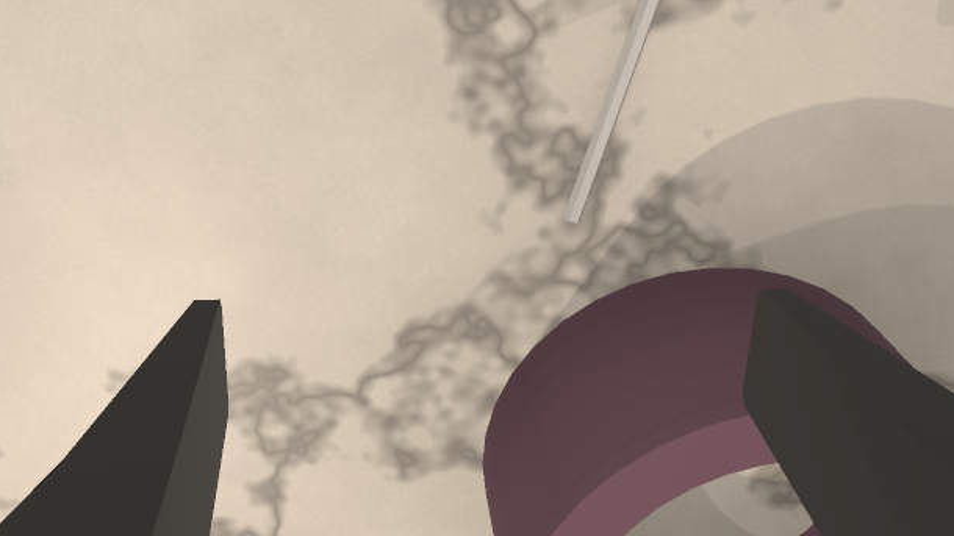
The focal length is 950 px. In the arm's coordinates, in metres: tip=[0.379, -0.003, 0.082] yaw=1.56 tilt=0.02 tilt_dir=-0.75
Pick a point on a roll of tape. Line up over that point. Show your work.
Roll of tape: at (635, 403)
Spot straight below the gripper: (436, 129)
Error right in the picture ≈ 0.034 m
Error up in the picture ≈ -0.041 m
Picture right, in the arm's axes = (cos(yaw), sin(yaw)) = (cos(1.56), sin(1.56)) = (0.011, 1.000)
Picture up, in the arm's axes = (-sin(yaw), cos(yaw)) = (-1.000, 0.011)
Move = error right * picture right + error up * picture up = 0.034 * (0.011, 1.000) + (-0.041) * (-1.000, 0.011) = (0.041, 0.034) m
Target = tip + move = (0.379, -0.003) + (0.041, 0.034) = (0.420, 0.031) m
Distance to move = sqrt(0.041^2 + 0.034^2) = 0.053 m
Already lined up (within 0.02 m)? 0.053 >= 0.02, so no
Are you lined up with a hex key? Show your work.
Hex key: at (627, 57)
Spot straight below the gripper: (436, 129)
Error right in the picture ≈ 0.036 m
Error up in the picture ≈ 0.015 m
Picture right, in the arm's axes = (cos(yaw), sin(yaw)) = (cos(1.56), sin(1.56)) = (0.011, 1.000)
Picture up, in the arm's axes = (-sin(yaw), cos(yaw)) = (-1.000, 0.011)
Move = error right * picture right + error up * picture up = 0.036 * (0.011, 1.000) + 0.015 * (-1.000, 0.011) = (-0.015, 0.036) m
Target = tip + move = (0.379, -0.003) + (-0.015, 0.036) = (0.364, 0.033) m
Distance to move = sqrt((-0.015)^2 + 0.036^2) = 0.039 m
Lined up (within 0.02 m)? 0.039 >= 0.02, so no
